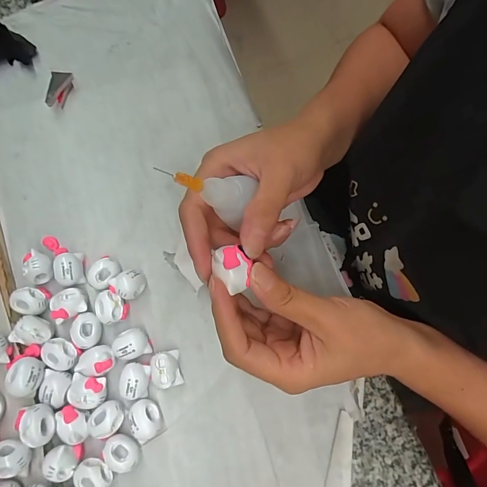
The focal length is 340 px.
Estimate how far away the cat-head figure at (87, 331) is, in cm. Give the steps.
Edge pixels: (85, 312), (85, 349)
Real size ~ 2.7 cm
Apparent size = 349 - 312 = 37 px
Depth = focal length * real size / apparent size = 340 * 2.7 / 37 = 24.8 cm
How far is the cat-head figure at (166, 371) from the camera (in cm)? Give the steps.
Edge pixels: (162, 351), (168, 388)
Real size ~ 2.7 cm
Apparent size = sqrt((168 - 162)**2 + (388 - 351)**2) = 37 px
Depth = focal length * real size / apparent size = 340 * 2.7 / 37 = 24.8 cm
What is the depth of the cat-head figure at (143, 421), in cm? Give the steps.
Edge pixels: (134, 403), (155, 437)
Real size ~ 2.8 cm
Apparent size = sqrt((155 - 134)**2 + (437 - 403)**2) = 40 px
Depth = focal length * real size / apparent size = 340 * 2.8 / 40 = 23.8 cm
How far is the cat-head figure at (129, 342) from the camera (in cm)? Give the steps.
Edge pixels: (112, 351), (148, 338)
Real size ~ 2.8 cm
Apparent size = sqrt((148 - 112)**2 + (351 - 338)**2) = 38 px
Depth = focal length * real size / apparent size = 340 * 2.8 / 38 = 25.1 cm
